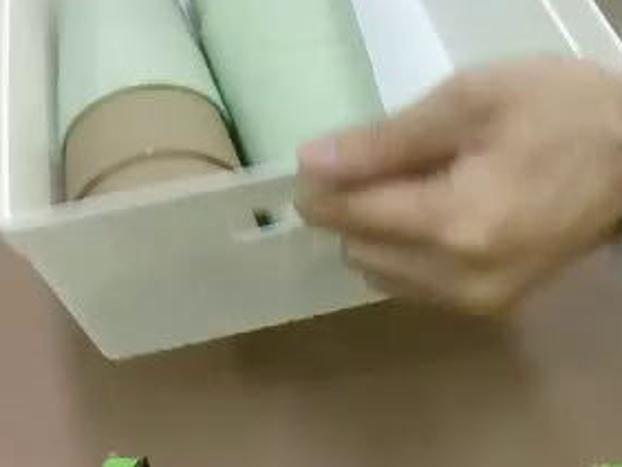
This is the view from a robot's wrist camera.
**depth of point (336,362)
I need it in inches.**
19.2

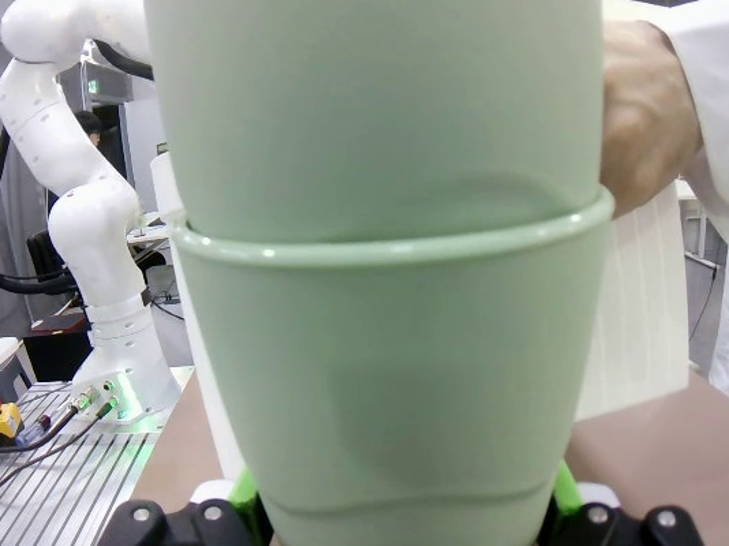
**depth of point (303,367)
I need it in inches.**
2.7

